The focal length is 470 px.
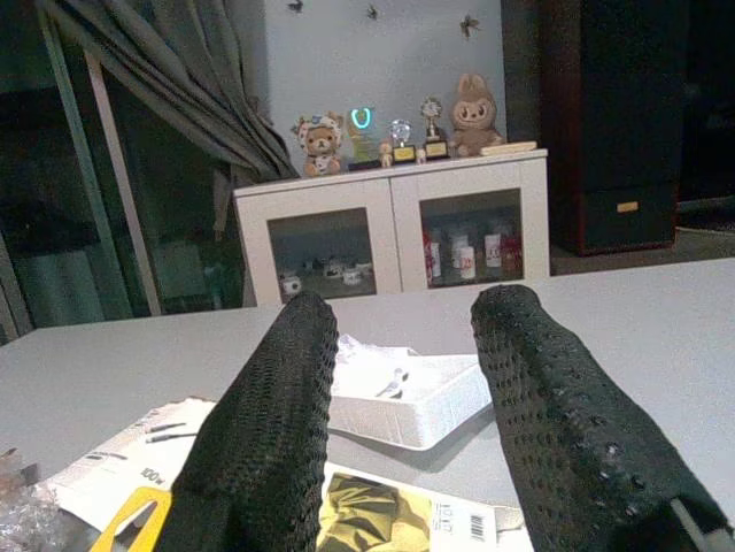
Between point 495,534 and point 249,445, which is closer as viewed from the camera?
point 249,445

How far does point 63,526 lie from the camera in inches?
11.06

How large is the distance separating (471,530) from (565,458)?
0.645 feet

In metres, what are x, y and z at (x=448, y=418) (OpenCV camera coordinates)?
(0.053, 0.101, 0.319)

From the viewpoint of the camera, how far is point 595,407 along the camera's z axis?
61 mm

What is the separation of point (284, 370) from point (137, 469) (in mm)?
305

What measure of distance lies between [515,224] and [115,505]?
3.329 ft

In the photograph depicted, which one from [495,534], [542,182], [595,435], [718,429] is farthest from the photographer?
[542,182]

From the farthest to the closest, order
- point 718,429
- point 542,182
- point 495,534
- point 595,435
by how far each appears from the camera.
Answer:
point 542,182, point 718,429, point 495,534, point 595,435

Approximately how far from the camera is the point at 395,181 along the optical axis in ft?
3.508

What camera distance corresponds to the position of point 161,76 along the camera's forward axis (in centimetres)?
127.7

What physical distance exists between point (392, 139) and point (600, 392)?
4.282 ft

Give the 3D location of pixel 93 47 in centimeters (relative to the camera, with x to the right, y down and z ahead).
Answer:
(-75.4, -60.6, 125.3)

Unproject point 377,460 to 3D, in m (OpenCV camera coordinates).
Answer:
(0.004, 0.136, 0.332)

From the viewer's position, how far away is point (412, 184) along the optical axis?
1.071 meters

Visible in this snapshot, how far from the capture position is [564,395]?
0.209 ft

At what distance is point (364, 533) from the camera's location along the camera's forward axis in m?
0.211

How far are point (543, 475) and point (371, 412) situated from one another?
10.63 inches

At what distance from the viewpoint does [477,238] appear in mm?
1152

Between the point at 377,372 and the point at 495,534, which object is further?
the point at 377,372

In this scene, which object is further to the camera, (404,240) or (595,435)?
(404,240)

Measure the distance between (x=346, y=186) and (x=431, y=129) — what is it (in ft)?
1.291

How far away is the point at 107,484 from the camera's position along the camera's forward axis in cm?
29.9
